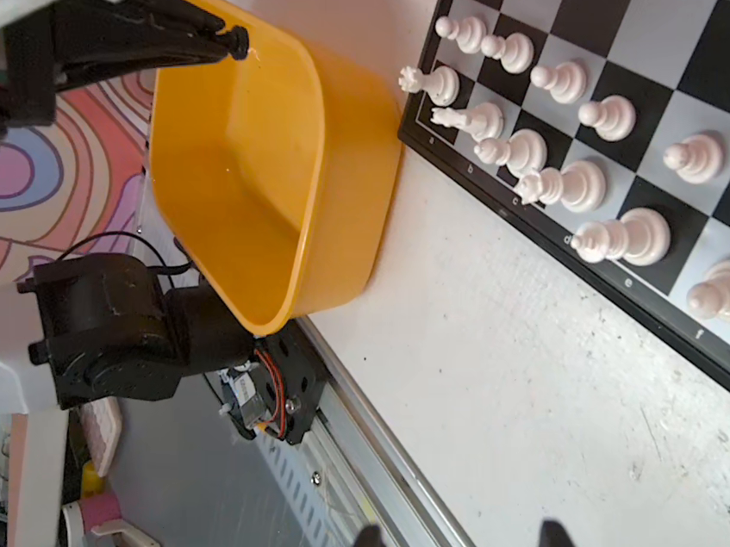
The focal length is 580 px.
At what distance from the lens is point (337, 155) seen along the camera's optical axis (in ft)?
0.992

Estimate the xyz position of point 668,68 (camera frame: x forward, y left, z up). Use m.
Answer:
(0.193, -0.111, 0.070)

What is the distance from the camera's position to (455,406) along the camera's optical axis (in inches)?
12.73

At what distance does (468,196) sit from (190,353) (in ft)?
0.804

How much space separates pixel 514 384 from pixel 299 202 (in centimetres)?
21.9

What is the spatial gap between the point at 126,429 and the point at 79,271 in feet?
1.450

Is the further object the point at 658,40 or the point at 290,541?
the point at 290,541

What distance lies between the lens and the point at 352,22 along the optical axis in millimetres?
374

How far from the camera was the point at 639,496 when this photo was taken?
0.236 m

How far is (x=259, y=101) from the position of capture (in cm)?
47.9

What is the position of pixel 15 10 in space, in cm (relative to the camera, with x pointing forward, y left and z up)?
(19.2, 10.6, 7.7)

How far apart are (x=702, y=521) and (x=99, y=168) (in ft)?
2.211

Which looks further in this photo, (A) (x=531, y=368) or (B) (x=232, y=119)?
(B) (x=232, y=119)

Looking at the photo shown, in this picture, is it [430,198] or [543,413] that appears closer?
[543,413]

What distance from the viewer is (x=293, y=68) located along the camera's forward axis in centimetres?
43.0

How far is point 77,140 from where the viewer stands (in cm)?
67.0

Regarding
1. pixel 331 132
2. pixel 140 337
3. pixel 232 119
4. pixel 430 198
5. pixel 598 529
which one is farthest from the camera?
pixel 232 119

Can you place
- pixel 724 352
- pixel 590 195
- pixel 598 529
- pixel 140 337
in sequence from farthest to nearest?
pixel 140 337 → pixel 598 529 → pixel 590 195 → pixel 724 352

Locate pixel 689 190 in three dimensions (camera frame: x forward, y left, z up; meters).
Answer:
(0.191, -0.116, 0.028)

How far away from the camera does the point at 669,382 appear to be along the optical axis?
0.221 metres

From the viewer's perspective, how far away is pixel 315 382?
42.0cm

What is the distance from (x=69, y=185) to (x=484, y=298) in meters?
0.560

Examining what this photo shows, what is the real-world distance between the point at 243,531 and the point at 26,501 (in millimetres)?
397
